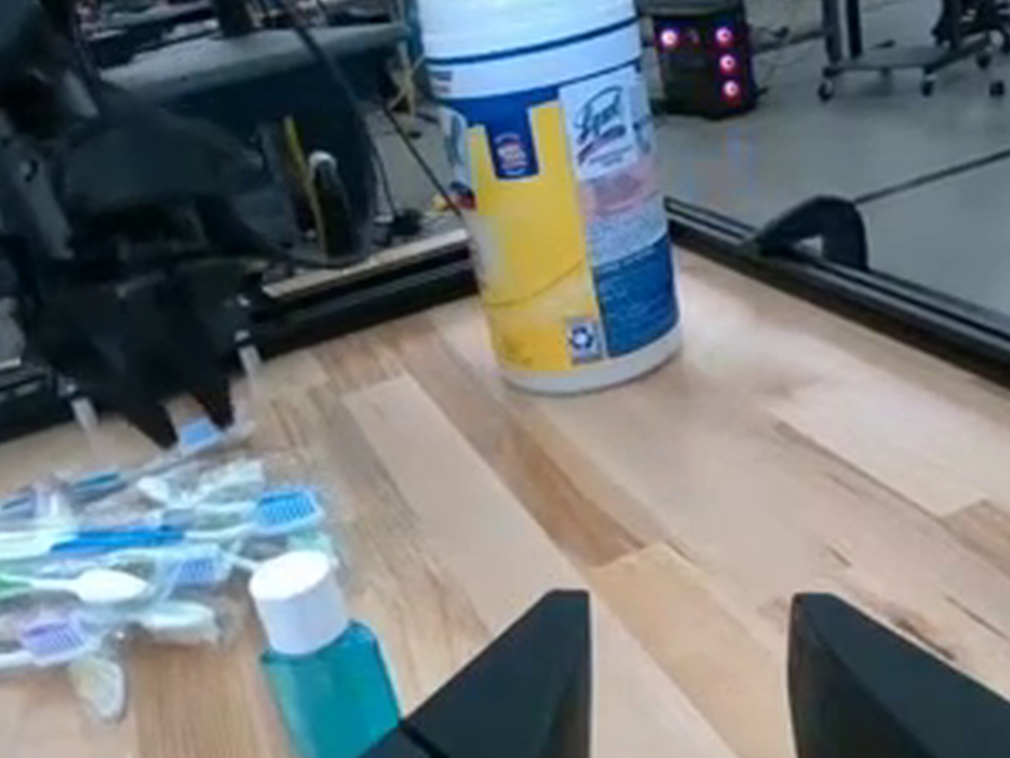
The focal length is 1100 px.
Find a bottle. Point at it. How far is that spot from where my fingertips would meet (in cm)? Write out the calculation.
Where the fingertips would meet: pixel (691, 635), depth ≈ 10.9 cm
Bottle: pixel (328, 675), depth ≈ 30.4 cm
Ahead = object depth - fingertip depth = 30.4 - 10.9 = 19.5 cm
Right of the fingertips ≈ -8.2 cm
Down from the fingertips ≈ 4.5 cm
Total distance = √(ahead² + right² + down²) = √(19.5² + (-8.2)² + 4.5²) = 21.6 cm
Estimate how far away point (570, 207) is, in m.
0.54
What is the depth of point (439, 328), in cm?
72.3
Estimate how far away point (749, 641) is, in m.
0.38
